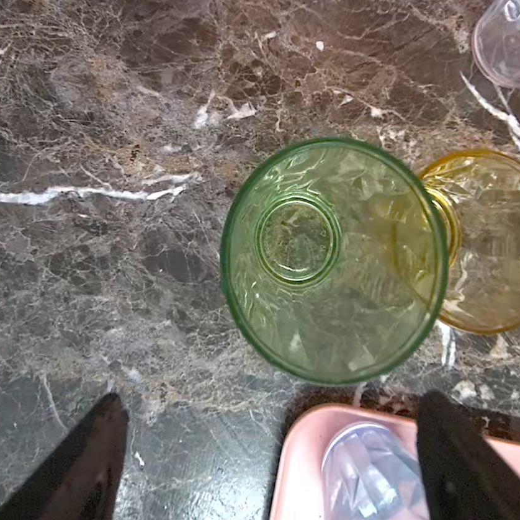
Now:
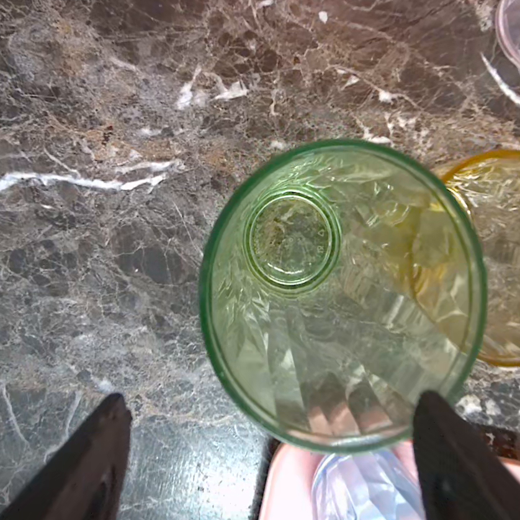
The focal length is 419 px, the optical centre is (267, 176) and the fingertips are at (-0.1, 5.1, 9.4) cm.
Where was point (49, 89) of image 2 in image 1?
[85, 114]
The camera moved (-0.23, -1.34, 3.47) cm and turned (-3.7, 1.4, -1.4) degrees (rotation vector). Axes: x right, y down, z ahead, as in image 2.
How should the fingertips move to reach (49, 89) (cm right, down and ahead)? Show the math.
Match in image 1: (85, 114)
Lens distortion: small
Corrected for the turn = (85, 114) rotated by (3.7, -1.4, 1.4) degrees = (72, 81)
Parallax in x = 72 - 49 = 23 px
Pixels from centre = 72 - 267 = -195 px
Depth = (focal length · move right - pixels from centre · move ahead) / parallax = (419 · (-0.23) - (-195) · 3.47) / 23 = (-96.37 - (-676.65)) / 23 = 580.28 / 23 = 25.2 cm
Right of the camera ≈ -13.0 cm
Down from the camera ≈ -4.9 cm
Offset = (right, down, depth) - fingertips = (-13.0, -4.9, 25.2) - (-0.1, 5.1, 9.4) = (-12.9, -10.0, 15.8) cm
Would closing now pinch that exact spot? no
